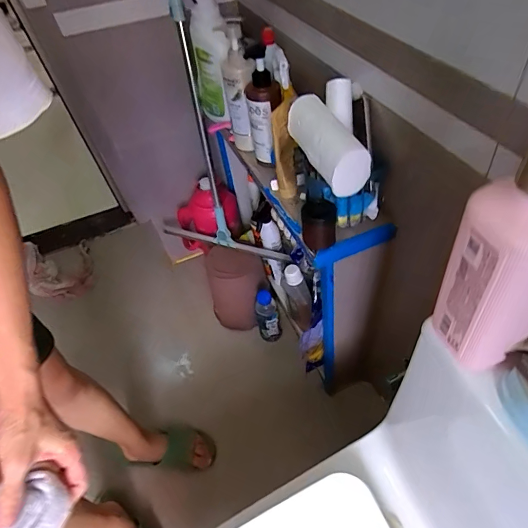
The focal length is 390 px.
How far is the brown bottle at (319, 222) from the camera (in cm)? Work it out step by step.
Edges: (316, 198), (316, 252)
Actual span ≈ 9.1 cm
Span in pixels = 252 - 198 = 54 px
Depth = focal length * actual span / span in pixels = 390 * 9.1 / 54 = 65.7 cm
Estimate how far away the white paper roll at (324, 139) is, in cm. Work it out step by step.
Edges: (295, 99), (362, 188)
Actual span ≈ 17.6 cm
Span in pixels = sqrt((362 - 295)^2 + (188 - 99)^2) = 111 px
Depth = focal length * actual span / span in pixels = 390 * 17.6 / 111 = 61.8 cm
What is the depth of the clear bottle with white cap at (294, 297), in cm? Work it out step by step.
Edges: (288, 265), (307, 328)
Actual span ≈ 19.0 cm
Span in pixels = sqrt((307 - 288)^2 + (328 - 265)^2) = 66 px
Depth = focal length * actual span / span in pixels = 390 * 19.0 / 66 = 112.3 cm
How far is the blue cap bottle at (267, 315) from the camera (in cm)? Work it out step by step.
Edges: (262, 288), (272, 341)
Actual span ≈ 16.9 cm
Span in pixels = sqrt((272 - 262)^2 + (341 - 288)^2) = 54 px
Depth = focal length * actual span / span in pixels = 390 * 16.9 / 54 = 122.1 cm
